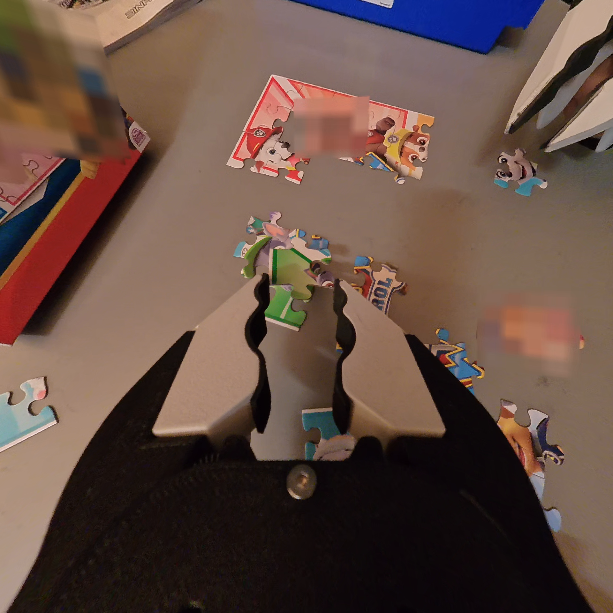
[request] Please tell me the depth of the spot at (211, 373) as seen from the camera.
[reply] About 78 mm.
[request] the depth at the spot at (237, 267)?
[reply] About 198 mm.
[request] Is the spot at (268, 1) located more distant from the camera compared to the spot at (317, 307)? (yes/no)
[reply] Yes.
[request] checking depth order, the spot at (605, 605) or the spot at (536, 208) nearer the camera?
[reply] The spot at (605, 605).
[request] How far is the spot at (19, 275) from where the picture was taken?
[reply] About 157 mm.
